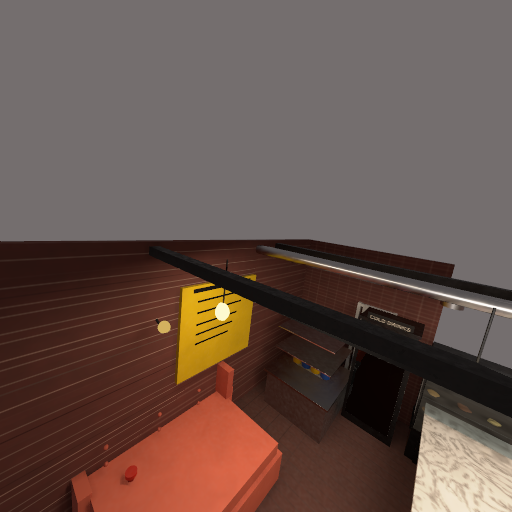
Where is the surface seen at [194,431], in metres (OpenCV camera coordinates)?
(-0.846, 2.415, 3.061)

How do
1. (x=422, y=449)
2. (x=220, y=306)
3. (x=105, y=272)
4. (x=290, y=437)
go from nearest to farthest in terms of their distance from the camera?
(x=220, y=306), (x=105, y=272), (x=422, y=449), (x=290, y=437)

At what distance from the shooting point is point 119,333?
7.933ft

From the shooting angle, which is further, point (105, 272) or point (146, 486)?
point (146, 486)

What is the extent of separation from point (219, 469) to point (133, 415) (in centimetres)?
122.4

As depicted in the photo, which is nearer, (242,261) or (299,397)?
(242,261)

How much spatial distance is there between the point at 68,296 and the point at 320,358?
382.2 cm

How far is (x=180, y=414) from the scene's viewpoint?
333.2 cm

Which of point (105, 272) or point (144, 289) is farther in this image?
point (144, 289)

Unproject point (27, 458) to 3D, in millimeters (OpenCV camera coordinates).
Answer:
(-2083, 1846, 2027)

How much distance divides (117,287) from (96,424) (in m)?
1.550

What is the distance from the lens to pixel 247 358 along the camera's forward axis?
14.319ft

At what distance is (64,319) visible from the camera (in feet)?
6.641

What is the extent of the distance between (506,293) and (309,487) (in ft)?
11.480

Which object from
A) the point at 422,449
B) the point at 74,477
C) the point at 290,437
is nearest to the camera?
the point at 74,477

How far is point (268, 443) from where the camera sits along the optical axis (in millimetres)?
3017

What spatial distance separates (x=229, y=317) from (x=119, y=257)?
6.355 feet

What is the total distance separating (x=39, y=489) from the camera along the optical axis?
7.051 ft

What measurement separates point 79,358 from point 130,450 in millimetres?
1507

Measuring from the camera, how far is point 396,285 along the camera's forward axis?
8.309 feet

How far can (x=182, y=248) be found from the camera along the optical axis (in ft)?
9.143

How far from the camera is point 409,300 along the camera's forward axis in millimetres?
4157

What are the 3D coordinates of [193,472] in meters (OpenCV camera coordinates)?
(-0.726, 2.516, 2.585)
